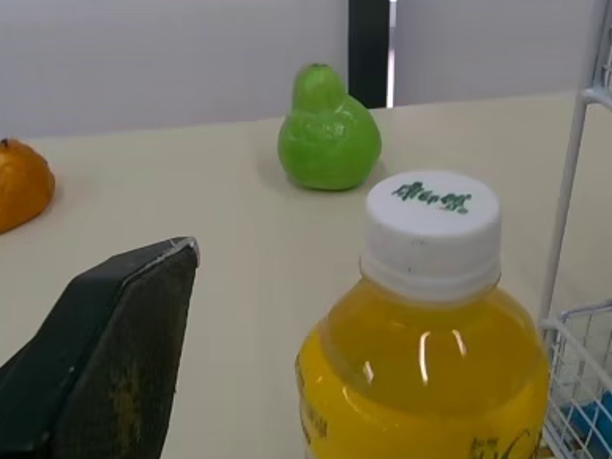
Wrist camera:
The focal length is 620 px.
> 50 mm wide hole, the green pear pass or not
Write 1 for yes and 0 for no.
0
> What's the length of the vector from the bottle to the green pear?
313 mm
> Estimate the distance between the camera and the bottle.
129 mm
